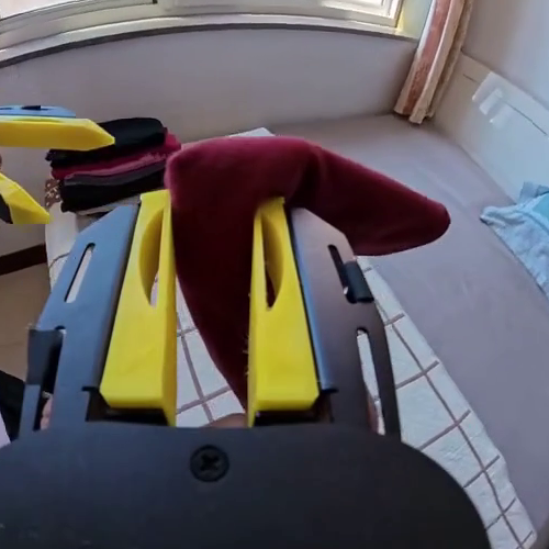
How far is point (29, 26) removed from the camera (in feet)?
1.928

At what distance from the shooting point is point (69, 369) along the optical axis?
59 mm

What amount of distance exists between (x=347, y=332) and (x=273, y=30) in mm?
1377

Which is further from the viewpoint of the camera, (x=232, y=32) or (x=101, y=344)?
(x=232, y=32)

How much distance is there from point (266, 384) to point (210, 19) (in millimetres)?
1299

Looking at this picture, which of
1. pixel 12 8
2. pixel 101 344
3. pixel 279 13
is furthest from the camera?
pixel 279 13

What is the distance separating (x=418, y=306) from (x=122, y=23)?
1380 millimetres

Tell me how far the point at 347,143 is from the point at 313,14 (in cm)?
67.9

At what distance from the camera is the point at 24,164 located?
34.05 inches

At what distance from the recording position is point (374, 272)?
0.912m

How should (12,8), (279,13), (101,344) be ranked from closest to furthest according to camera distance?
(101,344) < (12,8) < (279,13)

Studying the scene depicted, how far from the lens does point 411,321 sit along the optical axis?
83.1 cm

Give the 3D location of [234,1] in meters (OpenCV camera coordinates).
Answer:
(-0.118, -1.144, 0.963)

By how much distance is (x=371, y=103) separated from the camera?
1597mm

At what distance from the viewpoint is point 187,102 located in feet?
3.562

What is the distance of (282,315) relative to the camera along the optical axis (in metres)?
0.079

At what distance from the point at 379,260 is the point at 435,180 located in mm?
720

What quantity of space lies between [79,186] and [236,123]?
860 mm

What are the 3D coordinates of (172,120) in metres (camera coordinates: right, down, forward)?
(-0.405, -0.633, 1.106)

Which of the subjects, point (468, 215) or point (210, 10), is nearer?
point (210, 10)

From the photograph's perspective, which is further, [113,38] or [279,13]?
[279,13]

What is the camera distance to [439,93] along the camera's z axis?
1.554 m

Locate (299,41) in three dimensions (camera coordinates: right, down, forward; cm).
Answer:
(15.2, -100.8, 110.8)
